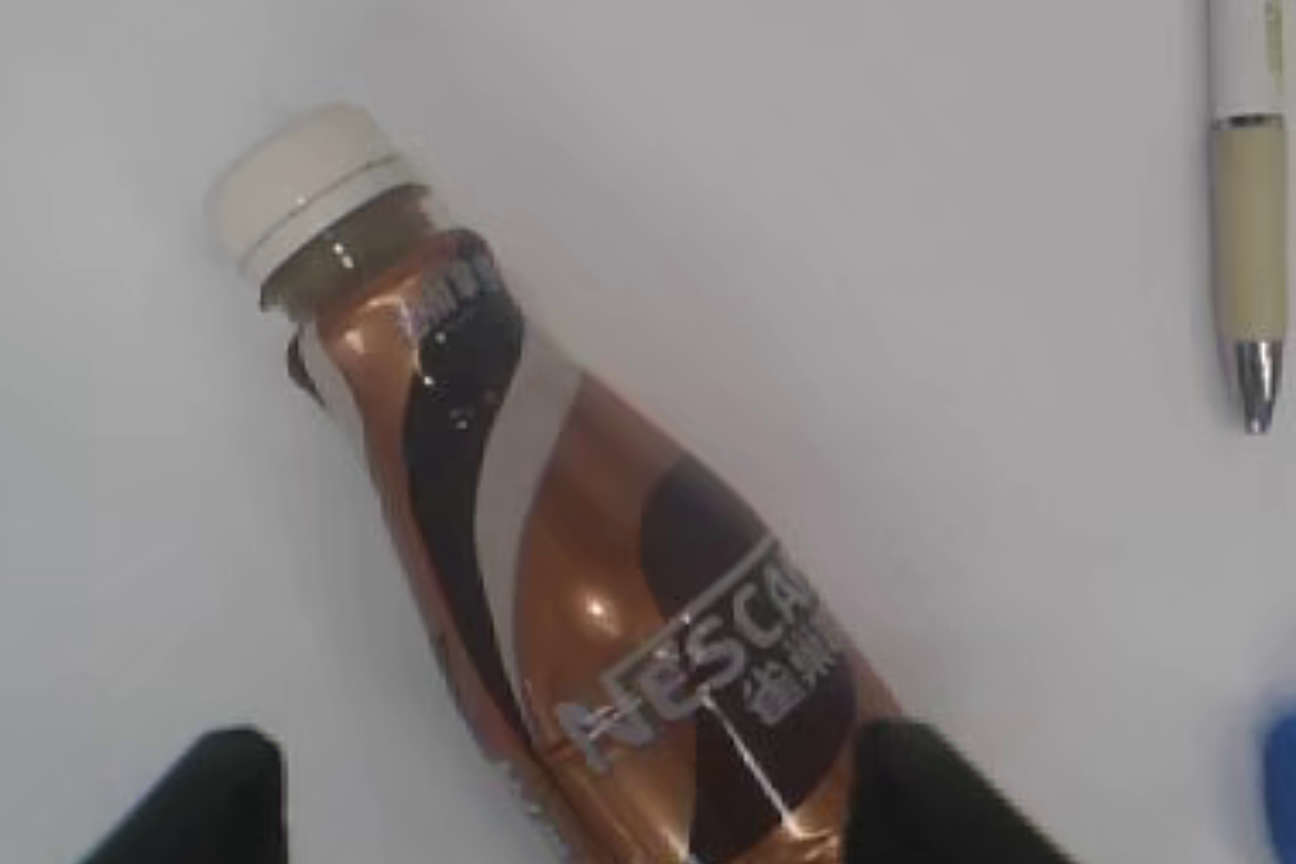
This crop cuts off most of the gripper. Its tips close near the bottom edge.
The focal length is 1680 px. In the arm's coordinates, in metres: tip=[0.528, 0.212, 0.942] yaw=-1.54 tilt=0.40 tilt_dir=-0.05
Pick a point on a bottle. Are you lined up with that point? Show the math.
Bottle: pixel (649, 666)
Going straight down, the gripper lands at: (525, 645)
Gap right in the picture ~ 0.017 m
Gap up in the picture ~ -0.003 m
Picture right, in the arm's axes = (cos(yaw), sin(yaw)) = (cos(-1.54), sin(-1.54)) = (0.031, -1.000)
Picture up, in the arm's axes = (-sin(yaw), cos(yaw)) = (1.000, 0.031)
Move = gap right * picture right + gap up * picture up = 0.017 * (0.031, -1.000) + (-0.003) * (1.000, 0.031) = (-0.002, -0.017) m
New position = tip + move = (0.528, 0.212) + (-0.002, -0.017) = (0.526, 0.195) m
Length of the move = sqrt((-0.002)**2 + (-0.017)**2) = 0.017 m
Lined up (within 0.02 m)? 0.017 < 0.02, so yes
